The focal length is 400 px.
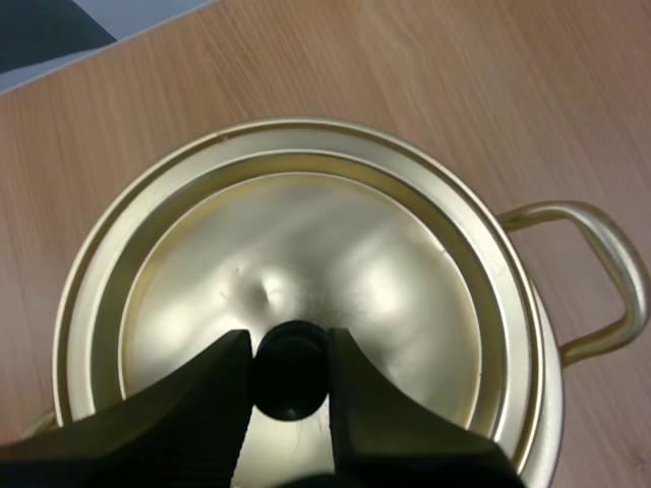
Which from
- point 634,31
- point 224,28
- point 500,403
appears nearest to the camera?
point 500,403

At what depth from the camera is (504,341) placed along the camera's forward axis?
0.137 metres

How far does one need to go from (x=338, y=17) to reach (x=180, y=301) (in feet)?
0.653

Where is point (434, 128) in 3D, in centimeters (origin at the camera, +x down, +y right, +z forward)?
(-6.6, 5.9, 22.7)

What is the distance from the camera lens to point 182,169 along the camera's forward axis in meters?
0.150

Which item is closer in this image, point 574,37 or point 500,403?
point 500,403

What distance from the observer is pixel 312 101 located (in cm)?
24.1

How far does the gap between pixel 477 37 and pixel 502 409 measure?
0.205 meters

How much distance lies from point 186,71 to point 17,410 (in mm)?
238

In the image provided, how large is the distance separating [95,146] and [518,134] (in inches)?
10.43

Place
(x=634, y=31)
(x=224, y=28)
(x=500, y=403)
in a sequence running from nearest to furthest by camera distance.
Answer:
(x=500, y=403) → (x=634, y=31) → (x=224, y=28)

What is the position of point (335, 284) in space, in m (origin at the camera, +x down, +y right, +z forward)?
(0.016, 0.001, 0.153)

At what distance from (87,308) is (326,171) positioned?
10.2 cm

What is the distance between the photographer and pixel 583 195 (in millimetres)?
209

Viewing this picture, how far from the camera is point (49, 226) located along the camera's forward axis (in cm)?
25.7

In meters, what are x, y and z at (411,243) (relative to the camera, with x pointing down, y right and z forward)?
(0.000, 0.030, 0.151)

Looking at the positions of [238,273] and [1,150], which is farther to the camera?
[1,150]

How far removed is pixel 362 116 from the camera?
0.234 m

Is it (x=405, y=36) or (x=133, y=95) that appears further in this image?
(x=133, y=95)

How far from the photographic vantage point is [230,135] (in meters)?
0.150

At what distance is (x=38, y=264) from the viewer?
0.835ft

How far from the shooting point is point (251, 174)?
0.154 m

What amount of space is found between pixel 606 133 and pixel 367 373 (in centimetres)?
20.8
